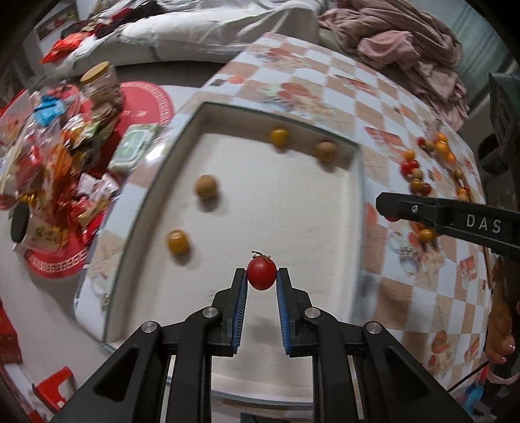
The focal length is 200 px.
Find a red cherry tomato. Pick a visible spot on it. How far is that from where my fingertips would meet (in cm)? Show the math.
Where the fingertips would meet: pixel (261, 274), depth ~ 13.1 cm
Red cherry tomato: pixel (260, 273), depth ~ 11.3 cm
Ahead = object depth - fingertip depth = 11.3 - 13.1 = -1.8 cm
Right of the fingertips ~ 0.0 cm
Down from the fingertips ~ -0.5 cm
Total distance = sqrt(ahead**2 + right**2 + down**2) = sqrt((-1.8)**2 + 0.0**2 + (-0.5)**2) = 1.9 cm
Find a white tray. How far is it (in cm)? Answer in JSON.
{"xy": [284, 206], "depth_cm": 21.1}
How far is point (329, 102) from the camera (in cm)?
29.3
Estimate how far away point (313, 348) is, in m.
0.065
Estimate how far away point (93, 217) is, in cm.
32.1
